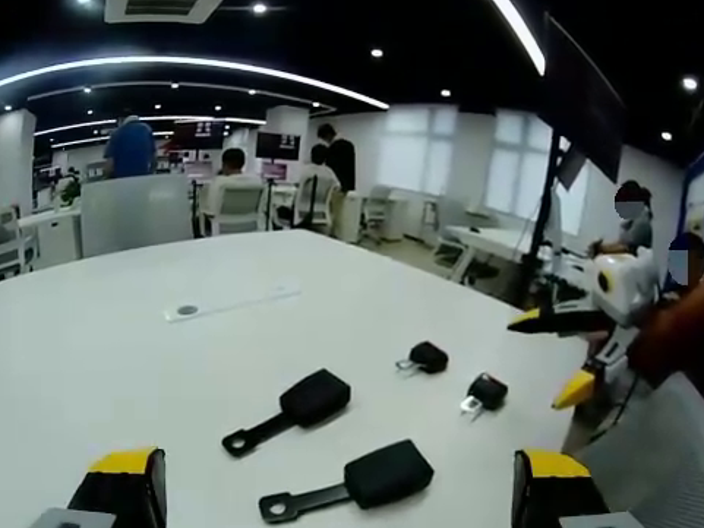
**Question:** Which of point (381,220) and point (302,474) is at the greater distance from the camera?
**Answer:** Point (381,220)

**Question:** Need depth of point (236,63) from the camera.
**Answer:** 3.53 m

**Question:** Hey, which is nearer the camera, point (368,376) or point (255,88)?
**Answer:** Point (368,376)

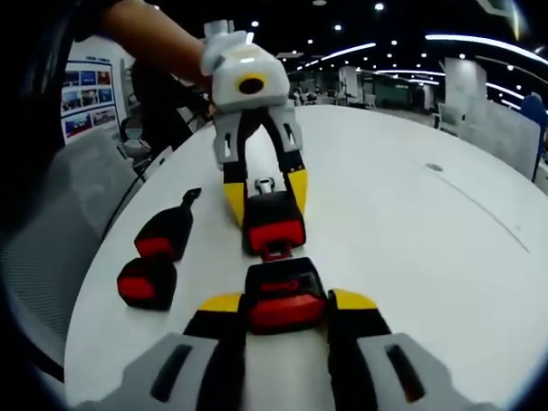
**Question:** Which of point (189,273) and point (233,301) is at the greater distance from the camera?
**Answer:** Point (189,273)

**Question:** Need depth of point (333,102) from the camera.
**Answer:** 4.94 m

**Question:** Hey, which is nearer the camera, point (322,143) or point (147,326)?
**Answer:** Point (147,326)

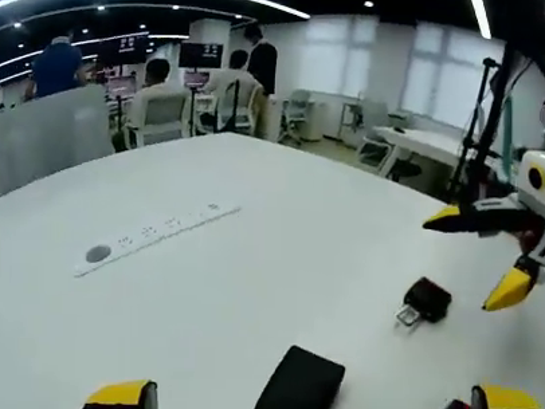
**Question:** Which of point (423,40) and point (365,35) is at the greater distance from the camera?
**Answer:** Point (365,35)

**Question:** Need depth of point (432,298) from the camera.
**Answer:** 0.27 m

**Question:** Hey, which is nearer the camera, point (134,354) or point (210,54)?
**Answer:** Point (134,354)

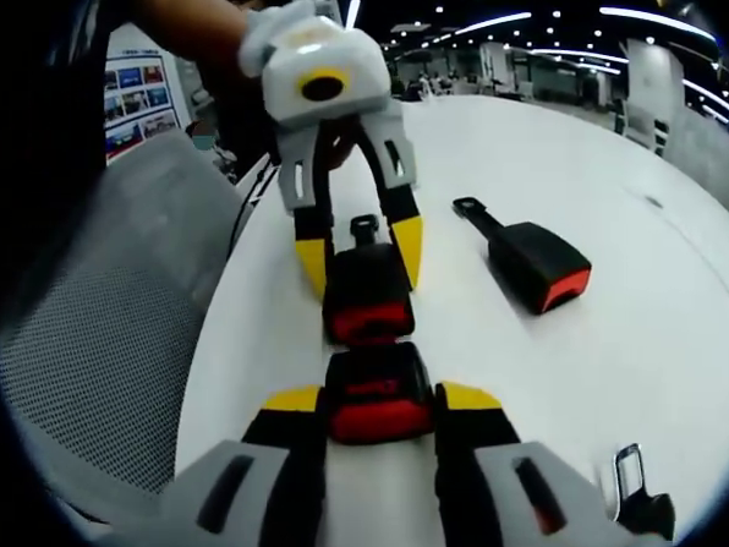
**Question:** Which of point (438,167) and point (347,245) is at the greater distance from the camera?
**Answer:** Point (438,167)

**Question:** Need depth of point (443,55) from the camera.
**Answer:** 4.25 m

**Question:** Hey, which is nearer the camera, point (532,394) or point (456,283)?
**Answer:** Point (532,394)

